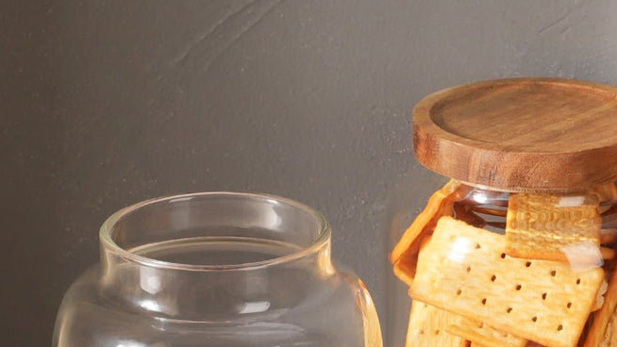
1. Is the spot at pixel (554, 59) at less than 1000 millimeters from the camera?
Yes
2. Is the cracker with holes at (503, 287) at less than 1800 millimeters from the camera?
Yes
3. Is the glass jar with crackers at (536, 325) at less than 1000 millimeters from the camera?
Yes
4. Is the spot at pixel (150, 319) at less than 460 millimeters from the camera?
No
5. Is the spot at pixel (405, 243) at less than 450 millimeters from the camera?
No
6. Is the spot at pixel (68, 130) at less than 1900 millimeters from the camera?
Yes
